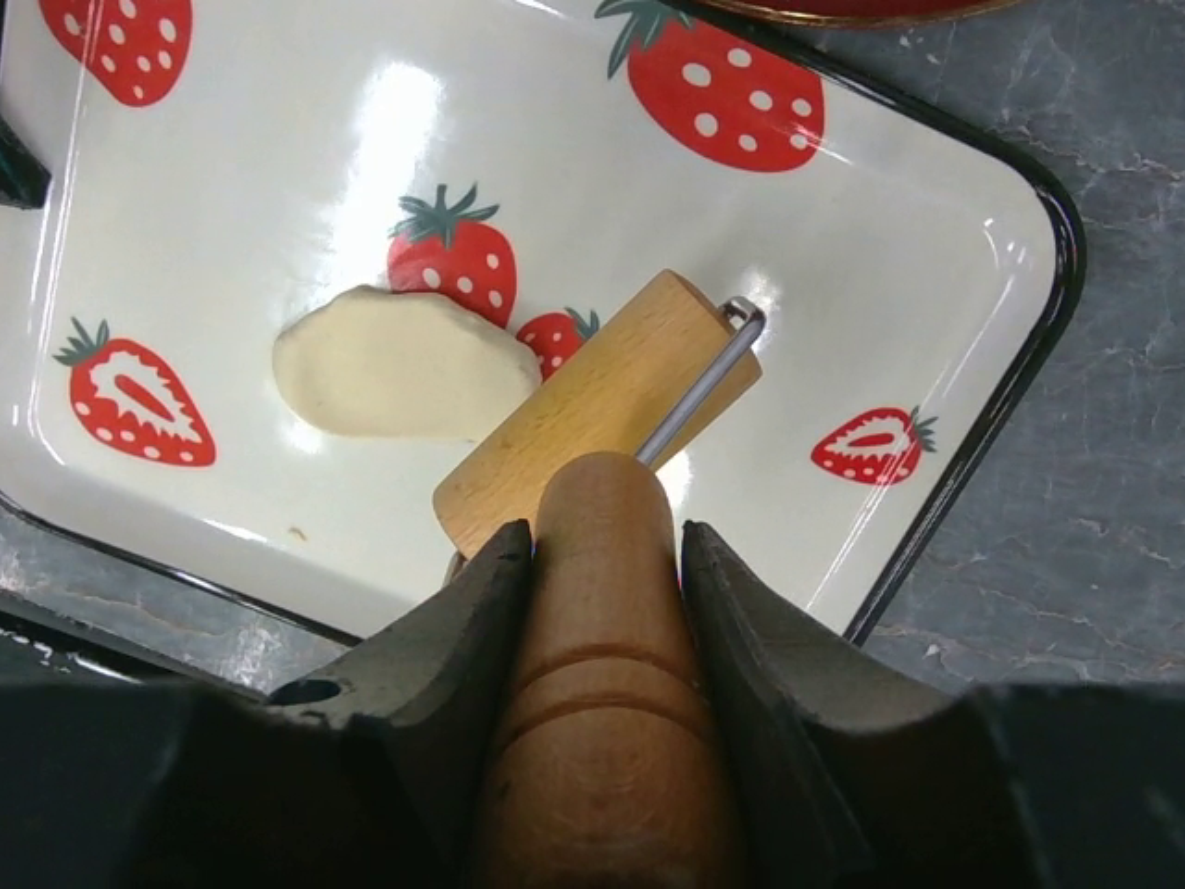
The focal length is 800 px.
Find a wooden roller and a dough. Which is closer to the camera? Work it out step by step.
Wooden roller: pixel (597, 408), depth ≈ 22.3 cm
Dough: pixel (395, 369), depth ≈ 29.5 cm
Comparison: 22.3 < 29.5
Closer to the camera: wooden roller
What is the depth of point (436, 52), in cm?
25.9
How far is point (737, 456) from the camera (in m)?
0.303
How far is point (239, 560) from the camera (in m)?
0.328
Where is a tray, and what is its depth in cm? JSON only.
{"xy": [254, 130], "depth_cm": 27.1}
